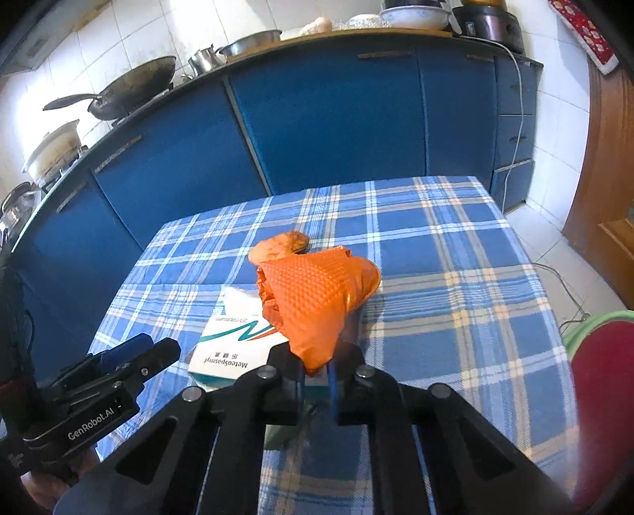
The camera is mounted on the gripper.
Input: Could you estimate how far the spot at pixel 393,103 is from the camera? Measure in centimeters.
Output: 49.4 centimeters.
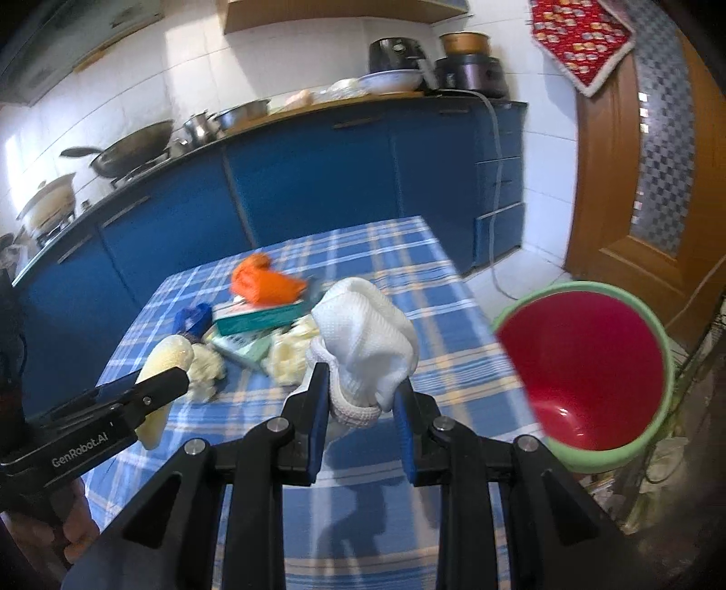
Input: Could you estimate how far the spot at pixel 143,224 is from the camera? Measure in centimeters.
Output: 51.8 centimeters.
